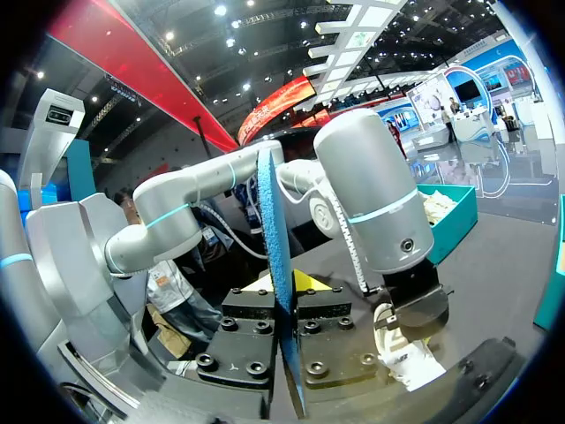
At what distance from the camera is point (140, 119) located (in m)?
4.410

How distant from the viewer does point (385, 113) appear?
601.8 cm

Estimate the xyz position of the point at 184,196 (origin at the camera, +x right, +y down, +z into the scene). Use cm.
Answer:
(-22.5, -1.5, 36.8)

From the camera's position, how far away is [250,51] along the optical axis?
13.646 ft

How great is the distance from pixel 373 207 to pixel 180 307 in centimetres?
147.5

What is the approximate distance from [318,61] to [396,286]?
7.439 metres

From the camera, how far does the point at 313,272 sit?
0.783 metres

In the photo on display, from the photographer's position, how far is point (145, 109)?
4.139 m

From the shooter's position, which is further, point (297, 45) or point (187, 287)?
point (297, 45)

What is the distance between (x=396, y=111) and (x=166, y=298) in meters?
8.259

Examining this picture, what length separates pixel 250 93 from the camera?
5958 mm

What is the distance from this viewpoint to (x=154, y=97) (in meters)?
3.889

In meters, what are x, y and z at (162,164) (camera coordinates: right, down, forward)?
(-4.325, -1.358, 5.423)

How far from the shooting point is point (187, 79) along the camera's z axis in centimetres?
425.0

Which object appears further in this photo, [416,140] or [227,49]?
[416,140]

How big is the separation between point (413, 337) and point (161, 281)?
1.427 metres

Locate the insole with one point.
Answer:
(271, 222)

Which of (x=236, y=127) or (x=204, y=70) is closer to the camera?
(x=204, y=70)
